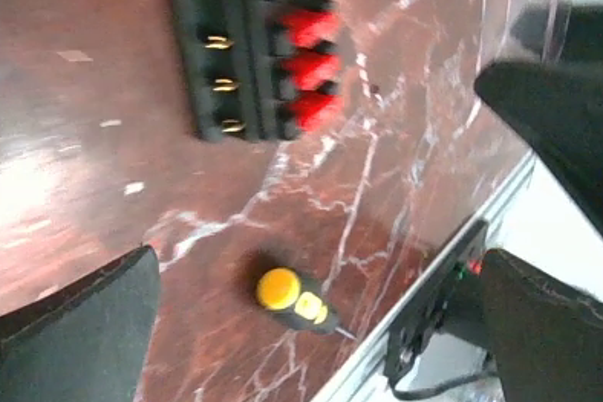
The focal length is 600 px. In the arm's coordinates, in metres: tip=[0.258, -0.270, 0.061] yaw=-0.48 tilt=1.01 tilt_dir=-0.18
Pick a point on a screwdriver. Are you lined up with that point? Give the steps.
Screwdriver: at (285, 295)
Going straight down, the gripper lands at: (116, 171)
Error right in the picture ≈ 0.050 m
Error up in the picture ≈ -0.085 m
Picture right, in the arm's axes = (cos(yaw), sin(yaw)) = (cos(-0.48), sin(-0.48)) = (0.887, -0.462)
Picture up, in the arm's axes = (-sin(yaw), cos(yaw)) = (0.462, 0.887)
Move = error right × picture right + error up × picture up = 0.050 × (0.887, -0.462) + (-0.085) × (0.462, 0.887) = (0.005, -0.098) m
Goal = tip + move = (0.258, -0.270) + (0.005, -0.098) = (0.263, -0.368) m
Length of the move = √(0.005² + (-0.098)²) = 0.098 m
Lined up (within 0.02 m)? 0.098 ≥ 0.02, so no
